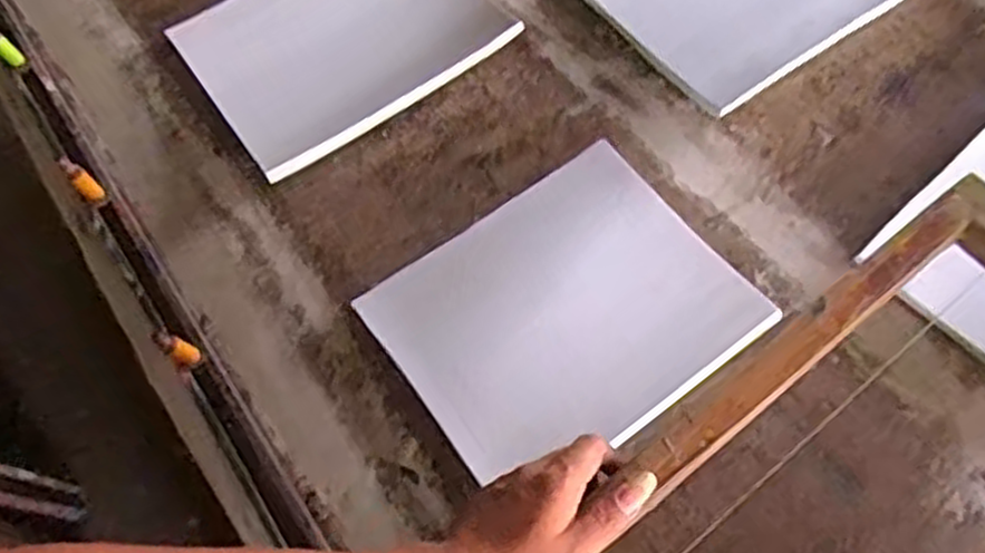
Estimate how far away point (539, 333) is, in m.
0.681
